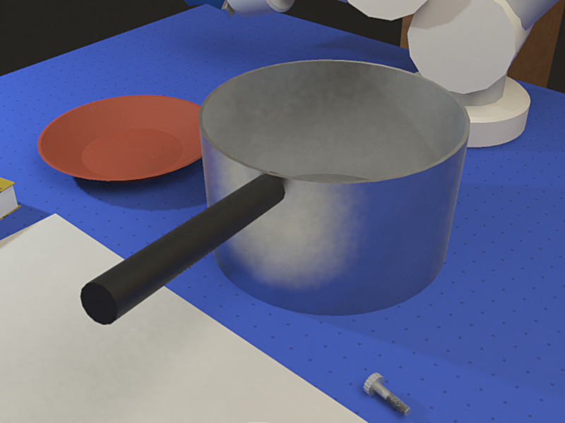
Query: Looking at this photo, what's the depth of the bolt at x=378, y=388 in cm? Format: JSON
Result: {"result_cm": 45.4}
Query: Now determine: the pot at x=310, y=220 or the spot at pixel x=454, y=261, which is farther from the camera? Format: JSON
Result: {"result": "spot at pixel x=454, y=261"}
Query: Let me know the depth of the plate at x=123, y=138. I need it in cm. Format: JSON
Result: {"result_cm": 73.6}
Query: distance from camera to the spot at pixel x=533, y=88 in cm? Format: JSON
Result: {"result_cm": 84.2}
Query: Estimate, in the real 3D scene, the distance from the spot at pixel x=241, y=9 to the pot at x=310, y=220. I need it in cm. Format: JSON
Result: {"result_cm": 39.0}
Query: Could you estimate how far the spot at pixel x=234, y=172 is from the camera in cm? Format: JSON
Result: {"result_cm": 48.5}
Query: I wonder if the spot at pixel x=4, y=366 is further away from the camera than the spot at pixel x=241, y=9. Format: JSON
Result: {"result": false}
